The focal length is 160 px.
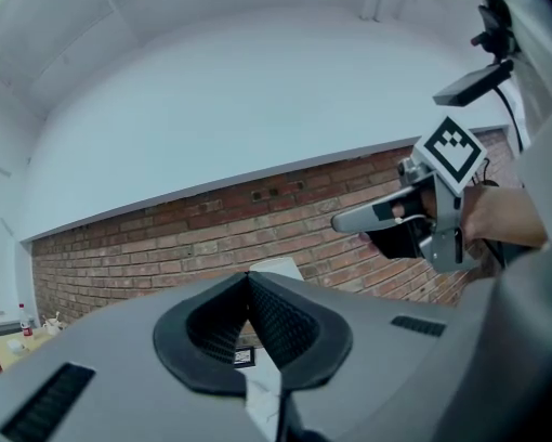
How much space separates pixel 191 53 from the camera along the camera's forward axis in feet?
2.049

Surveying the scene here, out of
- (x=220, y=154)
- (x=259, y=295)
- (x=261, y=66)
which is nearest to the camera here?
(x=259, y=295)

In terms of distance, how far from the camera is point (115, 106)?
0.560 m

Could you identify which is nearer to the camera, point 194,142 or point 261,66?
point 194,142

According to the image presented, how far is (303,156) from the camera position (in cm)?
56.3

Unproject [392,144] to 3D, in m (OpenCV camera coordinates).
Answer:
(0.538, -0.320, 0.626)

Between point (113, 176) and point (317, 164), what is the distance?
3.076ft

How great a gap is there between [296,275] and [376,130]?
26.14 inches

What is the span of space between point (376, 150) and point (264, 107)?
20.63 inches

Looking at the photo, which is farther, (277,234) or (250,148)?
(277,234)

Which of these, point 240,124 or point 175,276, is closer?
point 240,124

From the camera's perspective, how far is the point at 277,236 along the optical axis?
2.175ft

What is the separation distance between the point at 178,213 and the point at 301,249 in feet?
1.844

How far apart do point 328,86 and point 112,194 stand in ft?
3.750

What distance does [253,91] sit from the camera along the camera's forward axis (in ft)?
1.946

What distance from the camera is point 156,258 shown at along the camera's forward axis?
62.9cm

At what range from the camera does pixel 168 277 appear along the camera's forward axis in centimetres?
62.2

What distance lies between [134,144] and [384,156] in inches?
48.78

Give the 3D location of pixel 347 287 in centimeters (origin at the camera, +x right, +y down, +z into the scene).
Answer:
(29.4, 27.2, 64.4)

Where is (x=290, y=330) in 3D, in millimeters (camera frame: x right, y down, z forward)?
(9, 54, 75)

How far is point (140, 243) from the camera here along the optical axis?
0.631m

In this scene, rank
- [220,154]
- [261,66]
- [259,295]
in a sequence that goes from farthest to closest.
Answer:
[261,66] > [220,154] > [259,295]

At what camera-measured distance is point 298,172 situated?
27.50 inches
